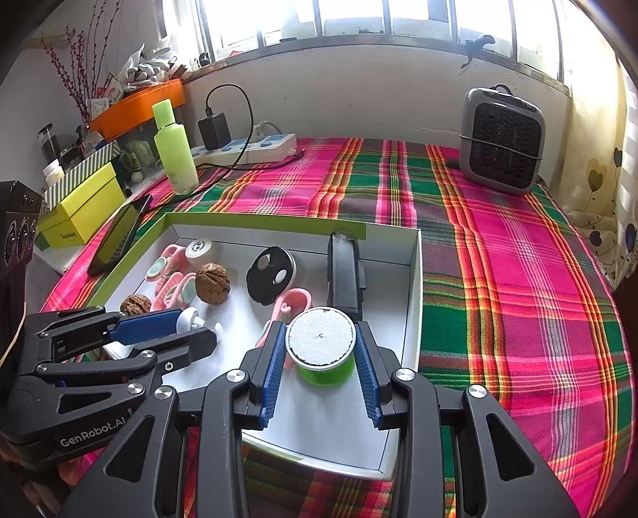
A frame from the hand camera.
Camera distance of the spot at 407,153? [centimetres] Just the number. 34.3
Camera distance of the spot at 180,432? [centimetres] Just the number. 6.0
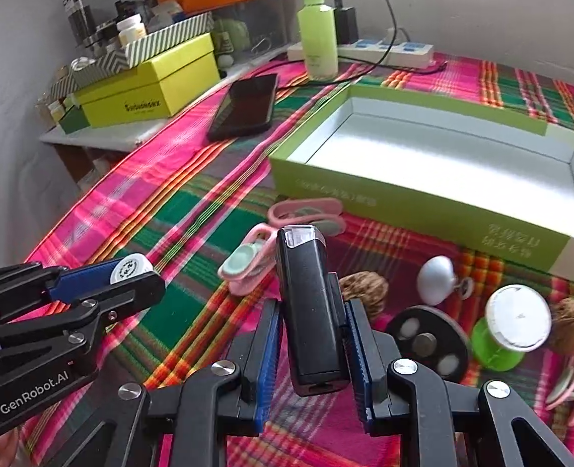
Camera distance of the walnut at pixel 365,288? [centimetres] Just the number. 14.0
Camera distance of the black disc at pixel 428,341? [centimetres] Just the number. 11.4
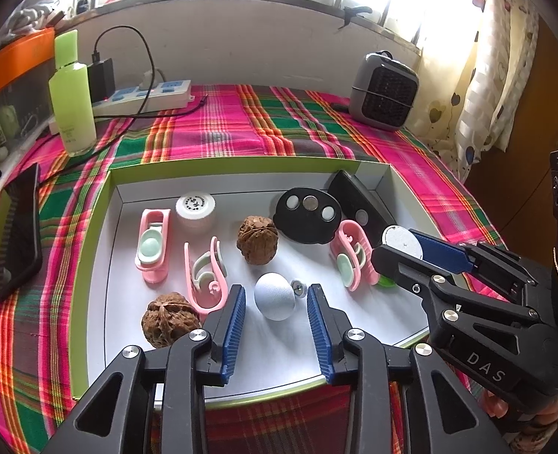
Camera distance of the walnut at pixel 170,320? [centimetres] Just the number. 8.3
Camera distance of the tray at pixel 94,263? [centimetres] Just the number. 9.8
